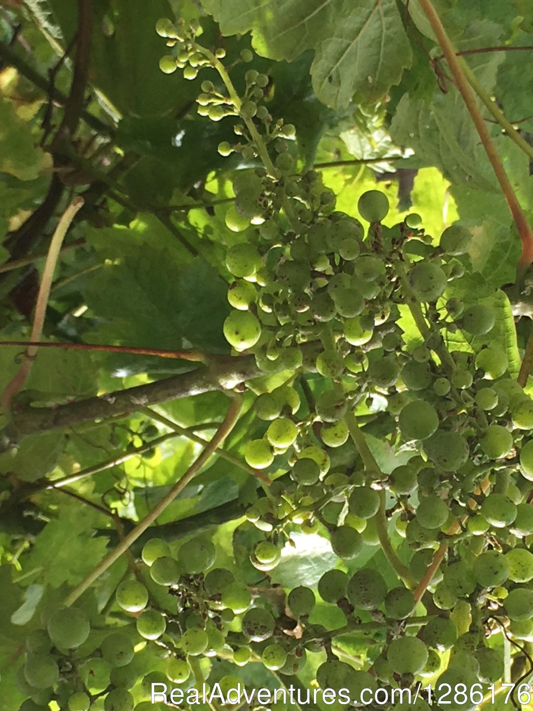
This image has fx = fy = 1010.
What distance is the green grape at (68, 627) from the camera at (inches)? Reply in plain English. The depth is 10.8in.
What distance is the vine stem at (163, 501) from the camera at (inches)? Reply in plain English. The depth is 12.6in.
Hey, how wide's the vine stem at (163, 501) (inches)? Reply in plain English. About 0.1in.
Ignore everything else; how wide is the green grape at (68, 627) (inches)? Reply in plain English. 0.5in, roughly.
